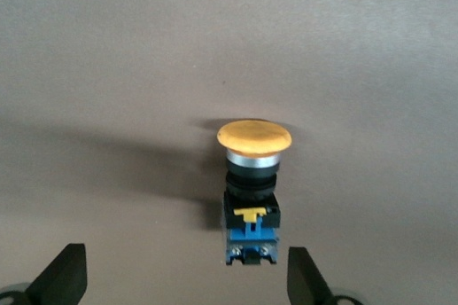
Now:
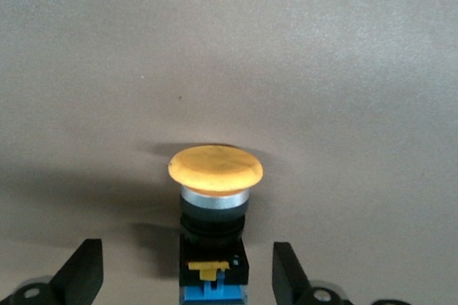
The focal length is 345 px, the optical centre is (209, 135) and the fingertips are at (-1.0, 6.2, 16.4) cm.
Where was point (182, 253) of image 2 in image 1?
[227, 204]
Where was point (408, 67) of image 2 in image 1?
[411, 54]
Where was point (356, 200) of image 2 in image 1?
[368, 165]
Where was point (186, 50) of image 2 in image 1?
[227, 44]
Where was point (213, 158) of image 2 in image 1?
[252, 129]
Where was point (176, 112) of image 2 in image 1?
[221, 93]
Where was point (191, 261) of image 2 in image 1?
[235, 208]
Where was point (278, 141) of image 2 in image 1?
[302, 116]
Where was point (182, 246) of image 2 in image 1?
[227, 199]
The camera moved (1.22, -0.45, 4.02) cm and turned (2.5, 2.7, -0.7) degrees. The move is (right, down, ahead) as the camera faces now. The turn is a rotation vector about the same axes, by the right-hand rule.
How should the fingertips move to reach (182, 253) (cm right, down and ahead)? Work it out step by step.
Same point in image 1: (227, 204)
Lens distortion: small
Without the rotation = (227, 204) rotated by (-2.5, -2.7, 0.7) degrees = (210, 220)
Parallax in y = 220 - 253 = -33 px
Pixels from centre = 220 - 135 = 85 px
Depth = (focal length × move down - pixels from centre × move ahead) / parallax = (345 × (-0.45) - 85 × 4.02) / (-33) = (-155.25 - 341.7) / (-33) = -496.95 / (-33) = 15.1 cm
Right of the camera = (x - centre x) × depth / focal length = (182 - 209) × 15.1 / 345 = -1.2 cm
Down from the camera = (y - centre y) × depth / focal length = (253 - 135) × 15.1 / 345 = 5.2 cm
From the fingertips = (right, down, depth) - fingertips = (-1.2, 5.2, 15.1) - (-1.0, 6.2, 16.4) = (-0.2, -1.0, -1.3) cm
Between the fingers? maybe
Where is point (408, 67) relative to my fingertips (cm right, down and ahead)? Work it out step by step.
Same point in image 1: (411, 54)
Lens distortion: small
Without the rotation = (411, 54) rotated by (-2.5, -2.7, 0.7) degrees = (389, 74)
Parallax in x = 389 - 408 = -19 px
Pixels from centre = 389 - 209 = 180 px
Depth = (focal length × move right - pixels from centre × move ahead) / parallax = (345 × 1.22 - 180 × 4.02) / (-19) = (420.9 - 723.6) / (-19) = -302.7 / (-19) = 15.9 cm
Right of the camera = (x - centre x) × depth / focal length = (408 - 209) × 15.9 / 345 = 9.2 cm
Down from the camera = (y - centre y) × depth / focal length = (67 - 135) × 15.9 / 345 = -3.1 cm
From the fingertips = (right, down, depth) - fingertips = (9.2, -3.1, 15.9) - (-1.0, 6.2, 16.4) = (10.2, -9.3, -0.5) cm
Between the fingers? no
